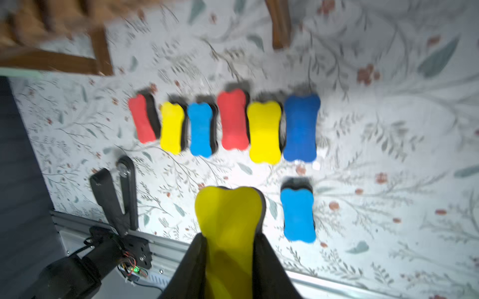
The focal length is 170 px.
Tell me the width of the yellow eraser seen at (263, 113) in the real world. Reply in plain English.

Around 1.3 in across.

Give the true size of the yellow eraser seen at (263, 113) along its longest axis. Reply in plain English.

2.6 in end to end.

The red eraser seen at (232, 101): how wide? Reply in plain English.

Close to 1.3 in.

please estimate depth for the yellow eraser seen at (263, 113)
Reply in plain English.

It's roughly 7.6 in from the lens.

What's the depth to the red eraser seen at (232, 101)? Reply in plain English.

8.0 in from the camera.

